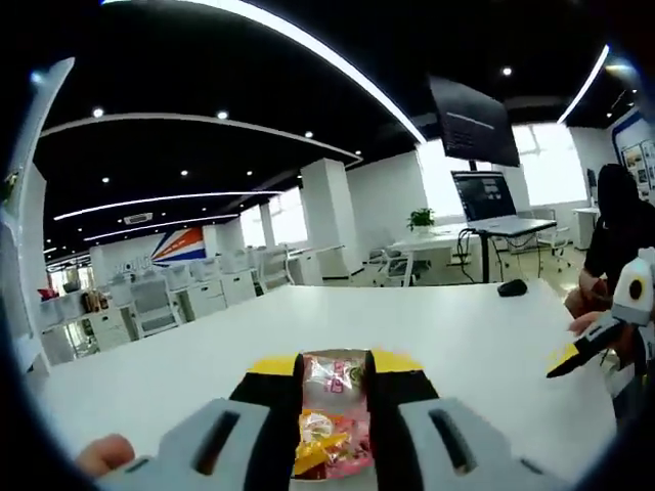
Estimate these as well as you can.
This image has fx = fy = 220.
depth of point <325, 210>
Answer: Approx. 4.36 m.
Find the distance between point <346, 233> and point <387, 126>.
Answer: Approx. 2.35 m.
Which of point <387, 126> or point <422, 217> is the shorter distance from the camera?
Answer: Point <422, 217>.
